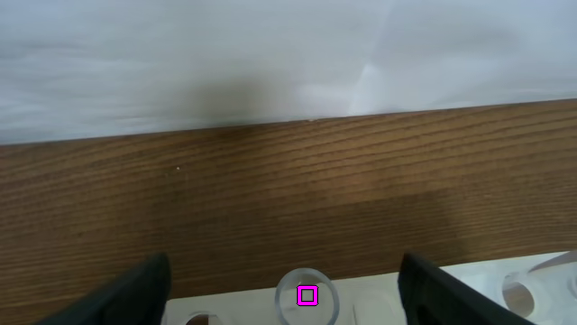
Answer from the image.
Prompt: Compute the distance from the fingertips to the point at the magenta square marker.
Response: Around 10.6 centimeters, I'd say.

